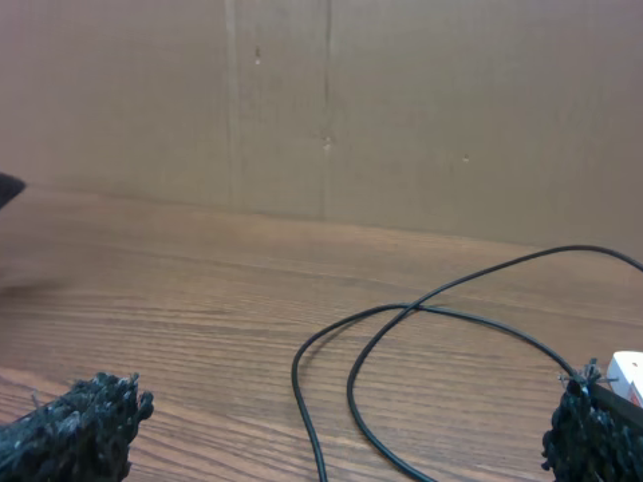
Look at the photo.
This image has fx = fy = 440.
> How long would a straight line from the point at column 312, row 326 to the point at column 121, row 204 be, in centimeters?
44.5
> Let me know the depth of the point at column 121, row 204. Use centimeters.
71.1
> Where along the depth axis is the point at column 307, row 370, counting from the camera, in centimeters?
36.7
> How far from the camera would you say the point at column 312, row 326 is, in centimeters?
42.4
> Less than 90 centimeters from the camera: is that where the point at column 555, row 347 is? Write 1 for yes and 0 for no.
1
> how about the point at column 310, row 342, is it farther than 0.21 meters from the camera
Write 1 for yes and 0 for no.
1
